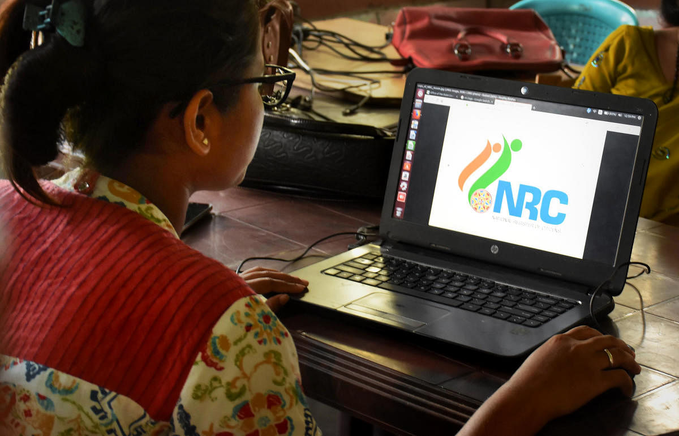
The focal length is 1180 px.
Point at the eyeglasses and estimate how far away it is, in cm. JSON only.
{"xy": [266, 87], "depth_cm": 122.8}
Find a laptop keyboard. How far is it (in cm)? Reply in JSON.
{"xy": [455, 289], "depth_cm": 127.2}
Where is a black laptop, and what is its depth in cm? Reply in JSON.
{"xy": [498, 213], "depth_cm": 133.6}
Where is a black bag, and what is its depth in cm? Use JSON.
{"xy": [319, 157], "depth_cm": 159.7}
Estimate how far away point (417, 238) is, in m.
1.376
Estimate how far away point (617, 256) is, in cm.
127.5
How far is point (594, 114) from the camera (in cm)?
129.6
